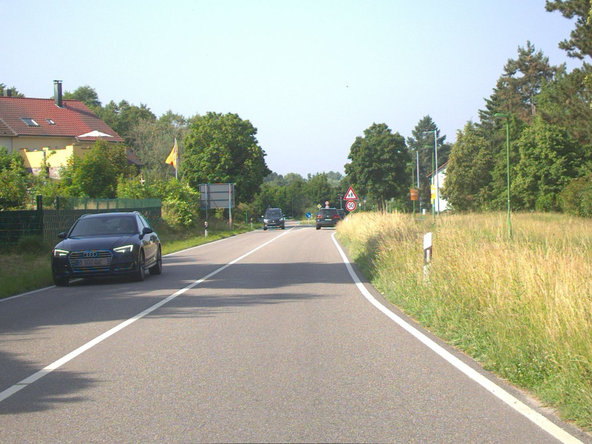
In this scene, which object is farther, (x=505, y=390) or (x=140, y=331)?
(x=140, y=331)

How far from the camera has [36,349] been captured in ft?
43.9

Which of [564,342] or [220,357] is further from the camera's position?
[220,357]

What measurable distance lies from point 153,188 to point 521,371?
61.8 meters

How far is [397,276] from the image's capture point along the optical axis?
74.6 feet

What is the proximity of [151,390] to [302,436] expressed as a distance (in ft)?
7.45

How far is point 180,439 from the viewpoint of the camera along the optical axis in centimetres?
815

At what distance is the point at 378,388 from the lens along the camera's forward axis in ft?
33.9

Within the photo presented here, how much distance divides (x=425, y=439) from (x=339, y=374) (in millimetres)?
3041

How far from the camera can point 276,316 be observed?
655 inches

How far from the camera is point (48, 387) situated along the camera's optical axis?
410 inches

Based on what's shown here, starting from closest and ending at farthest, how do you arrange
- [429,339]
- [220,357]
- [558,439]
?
[558,439]
[220,357]
[429,339]

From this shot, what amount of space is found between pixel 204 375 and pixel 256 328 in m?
4.12

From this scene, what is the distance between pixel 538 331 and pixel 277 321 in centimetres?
544

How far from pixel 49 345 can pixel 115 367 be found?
236 cm

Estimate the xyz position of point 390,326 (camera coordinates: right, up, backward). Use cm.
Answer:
(115, -126, -1550)

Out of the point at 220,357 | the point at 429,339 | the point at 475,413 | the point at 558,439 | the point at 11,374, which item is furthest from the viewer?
the point at 429,339

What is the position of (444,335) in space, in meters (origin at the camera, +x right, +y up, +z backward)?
(1.70, -1.29, -14.56)

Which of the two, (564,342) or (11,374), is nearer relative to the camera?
(564,342)

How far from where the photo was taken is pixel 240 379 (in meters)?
10.8

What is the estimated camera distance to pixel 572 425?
870cm

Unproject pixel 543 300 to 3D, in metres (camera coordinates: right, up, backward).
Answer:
(2.34, -0.74, -12.03)

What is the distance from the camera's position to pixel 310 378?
11.0 meters
